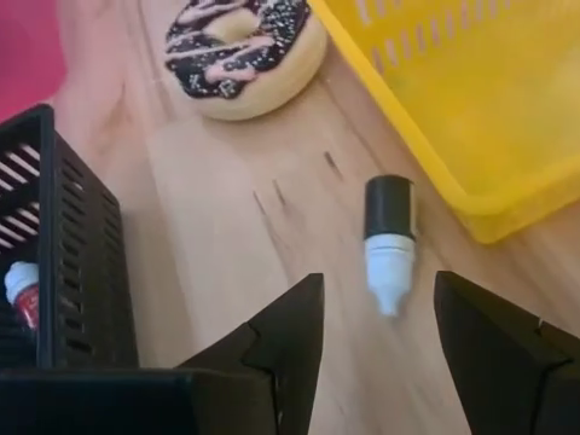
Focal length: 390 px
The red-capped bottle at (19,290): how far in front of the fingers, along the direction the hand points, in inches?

1.7 inches

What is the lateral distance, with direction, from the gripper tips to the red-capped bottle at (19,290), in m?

0.147 metres left

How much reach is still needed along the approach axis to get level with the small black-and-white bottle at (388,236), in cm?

2.7 centimetres

